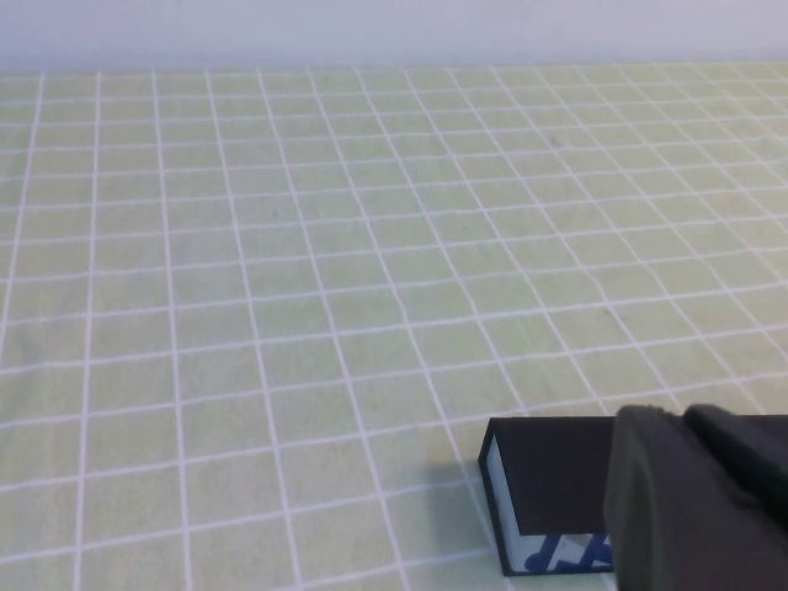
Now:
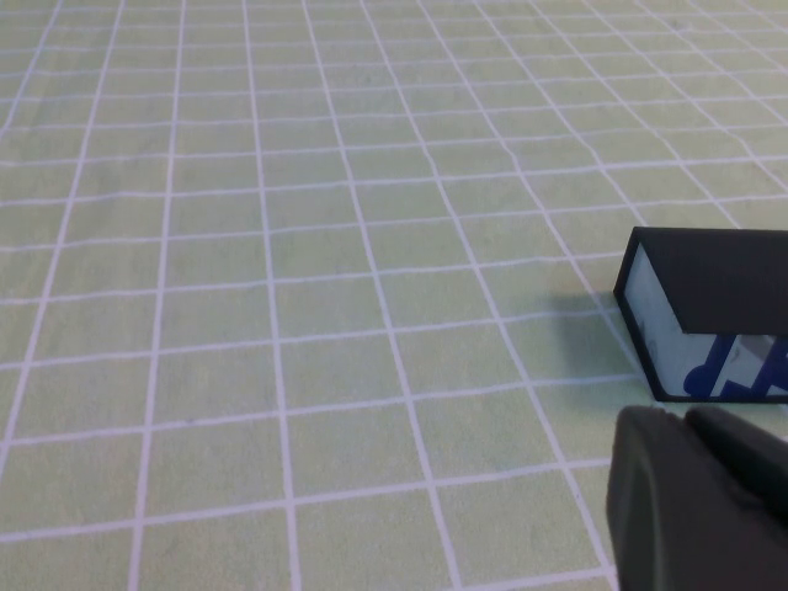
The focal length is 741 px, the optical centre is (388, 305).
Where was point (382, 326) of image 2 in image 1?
[280, 508]
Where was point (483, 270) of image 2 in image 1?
[370, 439]
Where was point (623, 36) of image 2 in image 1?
[507, 157]
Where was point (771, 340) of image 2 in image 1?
[590, 535]
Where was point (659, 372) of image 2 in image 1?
[507, 548]
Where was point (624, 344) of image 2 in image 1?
[483, 516]
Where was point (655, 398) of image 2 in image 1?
[503, 573]
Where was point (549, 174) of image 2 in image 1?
[432, 325]
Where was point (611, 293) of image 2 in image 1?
[476, 461]
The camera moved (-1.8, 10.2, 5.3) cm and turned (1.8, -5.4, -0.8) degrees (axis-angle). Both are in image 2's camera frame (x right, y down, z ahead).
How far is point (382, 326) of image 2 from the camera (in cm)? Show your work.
Match in image 1: (280, 508)
Lens distortion: small
Corrected for the turn = (280, 508) rotated by (-1.8, 5.4, 0.8) degrees = (347, 530)
Disparity in y = 530 − 326 = 204 px
Pixels from centre = 530 − 305 = 225 px
Depth = (focal length × move down − pixels from centre × move ahead) ÷ disparity = (741 × 10.2 − 225 × 5.3) ÷ 204 = (7558.2 − 1192.5) ÷ 204 = 6365.7 ÷ 204 = 31.2 cm
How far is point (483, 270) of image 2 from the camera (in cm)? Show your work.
Match in image 1: (370, 439)
Lens distortion: small
Corrected for the turn = (370, 439) rotated by (-1.8, 5.4, 0.8) degrees = (438, 464)
Disparity in y = 464 − 270 = 194 px
Pixels from centre = 464 − 305 = 159 px
Depth = (focal length × move down − pixels from centre × move ahead) ÷ disparity = (741 × 10.2 − 159 × 5.3) ÷ 194 = (7558.2 − 842.7) ÷ 194 = 6715.5 ÷ 194 = 34.6 cm
